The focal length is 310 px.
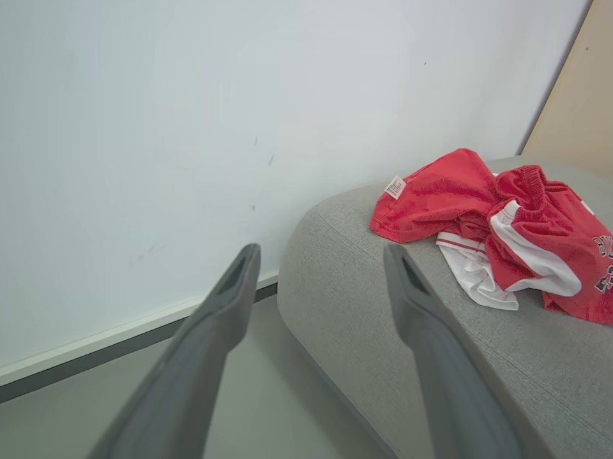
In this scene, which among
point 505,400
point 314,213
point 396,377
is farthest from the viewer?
point 314,213

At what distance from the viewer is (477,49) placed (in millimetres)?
754

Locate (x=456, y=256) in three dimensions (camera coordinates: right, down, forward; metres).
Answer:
(0.189, 0.034, 0.379)

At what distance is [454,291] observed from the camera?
0.349 metres

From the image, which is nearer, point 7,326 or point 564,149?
point 7,326

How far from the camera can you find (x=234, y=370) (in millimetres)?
572

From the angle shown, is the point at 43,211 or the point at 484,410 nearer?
the point at 484,410

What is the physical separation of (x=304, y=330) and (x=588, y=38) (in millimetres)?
1314

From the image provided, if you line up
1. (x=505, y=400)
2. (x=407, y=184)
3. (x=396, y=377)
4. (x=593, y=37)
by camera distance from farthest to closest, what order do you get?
(x=593, y=37), (x=407, y=184), (x=396, y=377), (x=505, y=400)

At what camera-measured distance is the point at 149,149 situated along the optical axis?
17.10 inches

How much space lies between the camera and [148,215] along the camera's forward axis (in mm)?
479

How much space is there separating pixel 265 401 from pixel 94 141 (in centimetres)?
47.8

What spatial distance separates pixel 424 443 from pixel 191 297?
464mm

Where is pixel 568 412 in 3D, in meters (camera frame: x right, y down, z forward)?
(0.244, 0.171, 0.258)

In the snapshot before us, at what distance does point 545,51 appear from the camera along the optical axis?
0.984 m

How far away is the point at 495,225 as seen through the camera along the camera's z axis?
0.329m

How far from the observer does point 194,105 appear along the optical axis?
0.442 m

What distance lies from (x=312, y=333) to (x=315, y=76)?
0.428 metres

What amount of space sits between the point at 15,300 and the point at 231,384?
34.7cm

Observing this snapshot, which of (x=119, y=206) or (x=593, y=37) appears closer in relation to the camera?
(x=119, y=206)

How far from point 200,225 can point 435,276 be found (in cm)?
38.7

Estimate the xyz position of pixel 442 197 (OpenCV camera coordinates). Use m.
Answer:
(0.181, -0.043, 0.405)

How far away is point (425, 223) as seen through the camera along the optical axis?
0.396 meters
